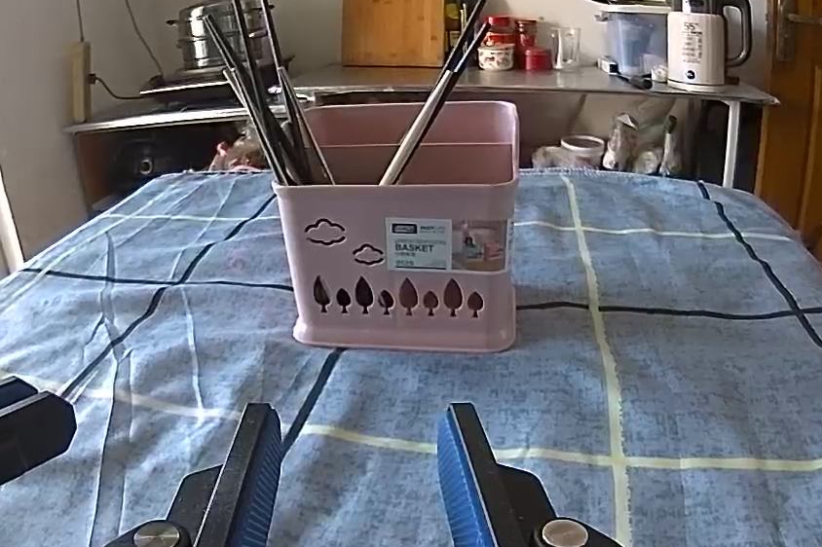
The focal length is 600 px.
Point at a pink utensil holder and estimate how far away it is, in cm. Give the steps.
Position in the image: (404, 266)
Edge pixels: (282, 226), (512, 226)
Span in pixels = 512 - 282 = 230 px
Real span ≈ 14.0 cm
Distance = focal length × real span / span in pixels = 600 × 14.0 / 230 = 36.5 cm
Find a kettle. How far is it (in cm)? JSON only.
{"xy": [696, 24], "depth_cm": 107.3}
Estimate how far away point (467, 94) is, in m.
1.305
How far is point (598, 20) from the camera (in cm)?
151.8
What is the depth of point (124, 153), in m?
1.706
